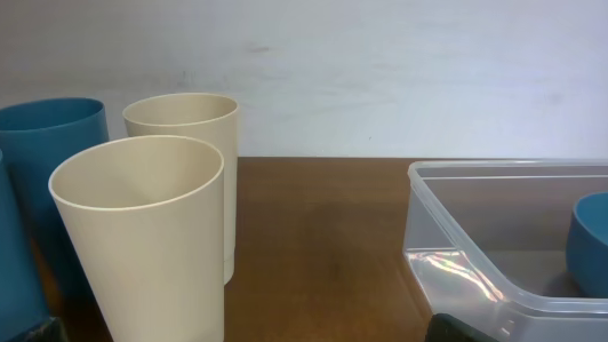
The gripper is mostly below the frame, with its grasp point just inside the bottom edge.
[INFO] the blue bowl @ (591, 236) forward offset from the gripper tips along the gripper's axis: 17.7 centimeters
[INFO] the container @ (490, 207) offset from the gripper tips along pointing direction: 26.4 centimeters
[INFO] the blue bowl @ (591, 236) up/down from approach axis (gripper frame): 7.6 centimeters down
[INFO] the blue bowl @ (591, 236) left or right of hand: right
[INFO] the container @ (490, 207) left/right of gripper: right
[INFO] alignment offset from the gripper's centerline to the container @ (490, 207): 24.2 centimeters right; 9.5 centimeters down
